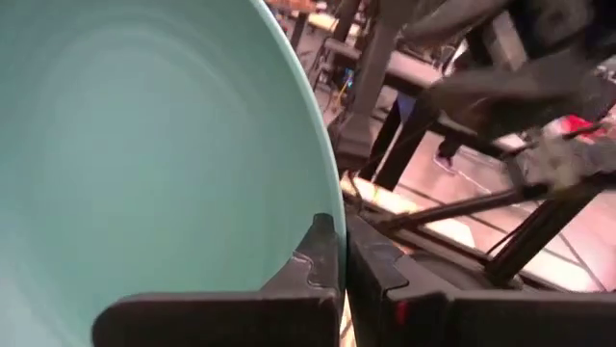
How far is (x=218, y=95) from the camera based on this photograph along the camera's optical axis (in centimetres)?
12.8

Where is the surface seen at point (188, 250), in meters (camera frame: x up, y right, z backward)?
(-0.035, -0.059, -0.149)

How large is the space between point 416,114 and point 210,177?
97.7 cm

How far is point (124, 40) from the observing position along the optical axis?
13.2 centimetres

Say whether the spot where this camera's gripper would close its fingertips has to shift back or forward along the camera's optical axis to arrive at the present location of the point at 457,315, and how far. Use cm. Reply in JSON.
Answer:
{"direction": "back", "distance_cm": 7.3}

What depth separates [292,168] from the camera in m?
0.118

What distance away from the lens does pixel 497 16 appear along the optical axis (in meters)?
0.173

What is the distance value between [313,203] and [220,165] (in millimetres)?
49

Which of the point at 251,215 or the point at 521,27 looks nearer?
the point at 251,215

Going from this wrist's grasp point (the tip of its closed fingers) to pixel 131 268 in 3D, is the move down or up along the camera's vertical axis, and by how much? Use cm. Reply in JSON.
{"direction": "down", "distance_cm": 2.7}

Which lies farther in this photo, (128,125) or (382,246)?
(128,125)

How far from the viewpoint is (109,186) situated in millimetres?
151

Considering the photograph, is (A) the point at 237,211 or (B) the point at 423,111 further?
(B) the point at 423,111

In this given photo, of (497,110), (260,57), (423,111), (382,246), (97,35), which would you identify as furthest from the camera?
(423,111)

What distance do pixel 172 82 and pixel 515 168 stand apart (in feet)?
0.672

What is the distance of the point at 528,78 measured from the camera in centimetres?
14.9

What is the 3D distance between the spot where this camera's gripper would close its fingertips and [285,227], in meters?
0.026

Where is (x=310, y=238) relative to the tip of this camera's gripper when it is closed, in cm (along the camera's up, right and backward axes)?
(0.2, -1.0, 2.5)

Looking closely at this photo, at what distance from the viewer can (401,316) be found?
2.05 inches

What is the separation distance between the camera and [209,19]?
114mm

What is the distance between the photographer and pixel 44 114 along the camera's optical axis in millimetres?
144

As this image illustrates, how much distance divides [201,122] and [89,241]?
0.089 meters

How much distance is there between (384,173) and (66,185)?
1.021 meters

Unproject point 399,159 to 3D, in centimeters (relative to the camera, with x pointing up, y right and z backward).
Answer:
(5.8, 30.8, -107.3)

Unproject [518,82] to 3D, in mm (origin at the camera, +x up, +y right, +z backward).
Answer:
(45, 99, -148)

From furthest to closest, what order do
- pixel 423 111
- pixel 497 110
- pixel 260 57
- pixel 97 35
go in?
pixel 423 111
pixel 497 110
pixel 97 35
pixel 260 57

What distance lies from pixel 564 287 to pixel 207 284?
2.406ft
